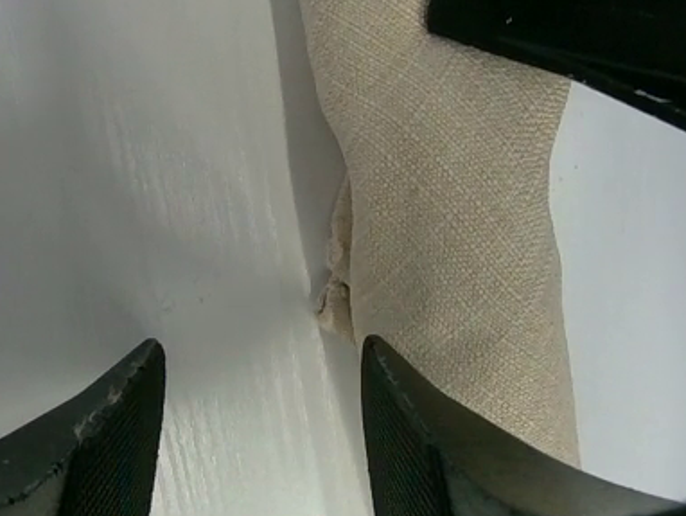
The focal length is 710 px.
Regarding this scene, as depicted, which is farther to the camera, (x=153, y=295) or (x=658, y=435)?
(x=658, y=435)

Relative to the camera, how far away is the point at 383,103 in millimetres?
146

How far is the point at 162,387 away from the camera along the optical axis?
14.1cm

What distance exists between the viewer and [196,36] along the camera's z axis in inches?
5.51

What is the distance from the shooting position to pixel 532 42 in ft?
0.431

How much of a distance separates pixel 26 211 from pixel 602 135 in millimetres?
156

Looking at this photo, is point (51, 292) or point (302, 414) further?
point (302, 414)

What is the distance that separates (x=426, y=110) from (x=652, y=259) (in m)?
0.119

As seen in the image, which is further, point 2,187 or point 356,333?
point 356,333

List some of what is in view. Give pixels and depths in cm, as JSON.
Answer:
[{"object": "napkin", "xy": [451, 184], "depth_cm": 14.8}]

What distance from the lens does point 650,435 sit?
0.814 ft

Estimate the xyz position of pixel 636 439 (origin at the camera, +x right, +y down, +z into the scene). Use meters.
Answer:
(0.097, 0.060, 0.245)

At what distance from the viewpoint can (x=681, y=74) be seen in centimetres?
12.4

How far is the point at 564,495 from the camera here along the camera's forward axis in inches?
2.97

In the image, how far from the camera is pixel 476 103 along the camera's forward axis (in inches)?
5.76

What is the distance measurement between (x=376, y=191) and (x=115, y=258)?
56 mm

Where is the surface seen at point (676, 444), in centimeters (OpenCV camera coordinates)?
(11.5, 6.5, 25.7)

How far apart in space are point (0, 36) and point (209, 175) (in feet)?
0.158
